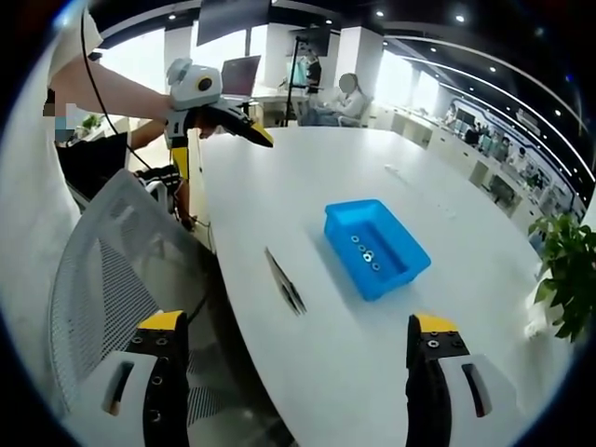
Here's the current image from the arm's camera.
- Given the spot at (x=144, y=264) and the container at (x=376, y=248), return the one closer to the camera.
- The spot at (x=144, y=264) is the nearer one.
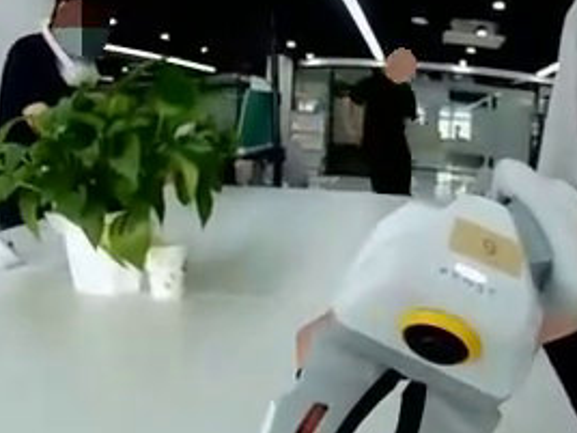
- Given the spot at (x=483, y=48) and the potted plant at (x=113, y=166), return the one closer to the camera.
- The potted plant at (x=113, y=166) is the nearer one.
